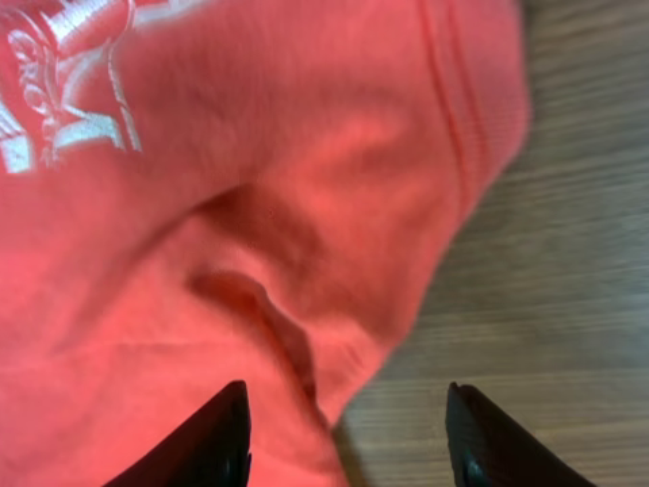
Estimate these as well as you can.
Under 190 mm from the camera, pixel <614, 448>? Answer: Yes.
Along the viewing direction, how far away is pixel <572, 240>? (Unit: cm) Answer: I'd say 12.1 cm.
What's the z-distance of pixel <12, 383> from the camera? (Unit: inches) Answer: About 8.0 in from the camera.
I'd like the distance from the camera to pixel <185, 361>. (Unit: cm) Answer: I'd say 17.3 cm.
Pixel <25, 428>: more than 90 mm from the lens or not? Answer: Yes.
